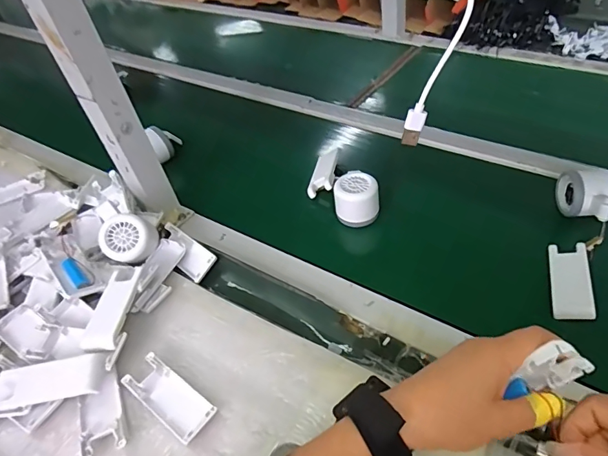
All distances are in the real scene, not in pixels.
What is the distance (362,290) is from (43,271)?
1.229 ft

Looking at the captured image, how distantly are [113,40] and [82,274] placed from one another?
183.4cm

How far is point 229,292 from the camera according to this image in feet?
1.74

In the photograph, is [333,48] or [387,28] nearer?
[387,28]

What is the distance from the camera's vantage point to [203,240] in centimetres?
59.2

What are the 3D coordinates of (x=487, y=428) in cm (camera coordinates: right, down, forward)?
(11.8, 12.9, 27.3)

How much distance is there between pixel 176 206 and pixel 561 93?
717mm

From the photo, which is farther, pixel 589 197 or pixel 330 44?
pixel 330 44

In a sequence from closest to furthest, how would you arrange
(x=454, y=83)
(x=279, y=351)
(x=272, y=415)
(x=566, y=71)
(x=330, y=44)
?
(x=272, y=415) → (x=279, y=351) → (x=566, y=71) → (x=454, y=83) → (x=330, y=44)

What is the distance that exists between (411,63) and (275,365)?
0.78 metres

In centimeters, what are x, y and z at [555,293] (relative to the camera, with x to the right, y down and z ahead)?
(27.3, 7.1, 45.4)

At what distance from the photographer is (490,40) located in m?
0.91

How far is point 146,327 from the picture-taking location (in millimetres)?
504

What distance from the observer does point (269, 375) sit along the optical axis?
44.0cm

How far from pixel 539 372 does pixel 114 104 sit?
0.52m

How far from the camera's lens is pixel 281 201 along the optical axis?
72.8cm

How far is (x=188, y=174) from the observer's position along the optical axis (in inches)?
29.14

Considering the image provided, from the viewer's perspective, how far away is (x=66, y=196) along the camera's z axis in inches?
25.69

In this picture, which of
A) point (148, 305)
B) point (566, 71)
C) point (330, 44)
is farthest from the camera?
point (330, 44)

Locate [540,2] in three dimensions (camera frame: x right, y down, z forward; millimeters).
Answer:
(555, -530, 985)

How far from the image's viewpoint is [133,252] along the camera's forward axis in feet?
1.77

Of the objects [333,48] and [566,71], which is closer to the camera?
[566,71]

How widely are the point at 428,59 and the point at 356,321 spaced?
711mm
